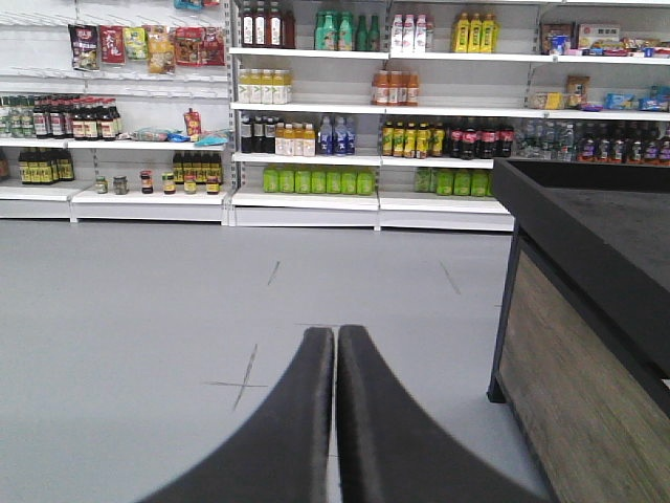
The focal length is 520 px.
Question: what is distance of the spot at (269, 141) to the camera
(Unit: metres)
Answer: 3.08 m.

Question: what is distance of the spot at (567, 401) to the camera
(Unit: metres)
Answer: 1.09 m.

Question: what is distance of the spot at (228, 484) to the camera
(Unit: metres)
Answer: 0.06 m.

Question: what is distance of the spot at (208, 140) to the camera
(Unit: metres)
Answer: 2.98 m.

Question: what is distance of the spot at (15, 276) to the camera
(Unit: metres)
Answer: 2.35 m.

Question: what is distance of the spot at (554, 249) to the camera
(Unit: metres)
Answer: 1.03 m.

